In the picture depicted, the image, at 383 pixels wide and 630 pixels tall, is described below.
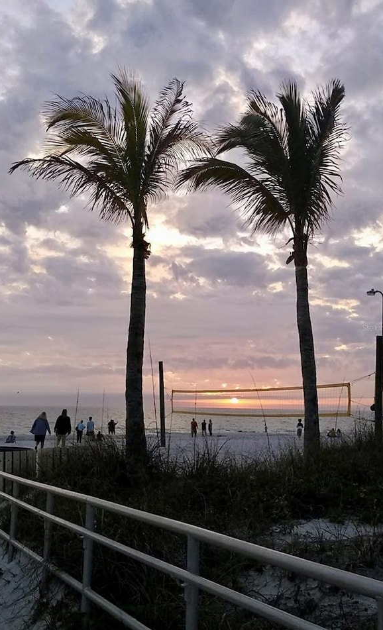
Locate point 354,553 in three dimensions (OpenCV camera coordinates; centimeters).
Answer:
(143, 209, 538)

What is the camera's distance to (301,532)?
6.21 meters

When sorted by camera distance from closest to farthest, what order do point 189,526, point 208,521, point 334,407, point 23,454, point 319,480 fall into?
point 189,526 → point 208,521 → point 319,480 → point 23,454 → point 334,407

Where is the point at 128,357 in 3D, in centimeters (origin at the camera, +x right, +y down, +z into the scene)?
(-109, 74, 1076)

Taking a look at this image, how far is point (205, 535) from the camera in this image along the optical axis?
11.1 ft

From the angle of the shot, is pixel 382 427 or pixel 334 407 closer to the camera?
pixel 382 427

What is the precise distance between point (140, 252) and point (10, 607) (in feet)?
22.7

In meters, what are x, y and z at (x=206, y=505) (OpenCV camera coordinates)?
(0.17, 2.13, 6.87)

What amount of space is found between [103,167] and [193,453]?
18.5 ft

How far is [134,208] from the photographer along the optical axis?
11450 millimetres

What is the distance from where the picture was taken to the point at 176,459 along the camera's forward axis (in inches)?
370

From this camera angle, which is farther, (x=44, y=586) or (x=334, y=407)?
(x=334, y=407)

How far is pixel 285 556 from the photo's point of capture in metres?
2.82

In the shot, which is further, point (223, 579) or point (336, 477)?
point (336, 477)

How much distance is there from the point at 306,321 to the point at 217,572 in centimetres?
802

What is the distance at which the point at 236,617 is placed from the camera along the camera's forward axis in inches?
162

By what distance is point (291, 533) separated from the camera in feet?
19.8

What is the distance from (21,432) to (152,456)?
57.0 metres

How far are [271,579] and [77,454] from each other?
493 centimetres

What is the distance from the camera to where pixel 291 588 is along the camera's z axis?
4.94 m

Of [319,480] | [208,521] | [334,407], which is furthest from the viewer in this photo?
[334,407]

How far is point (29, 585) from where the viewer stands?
5.71m

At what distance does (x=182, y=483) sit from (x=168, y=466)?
1.72 m
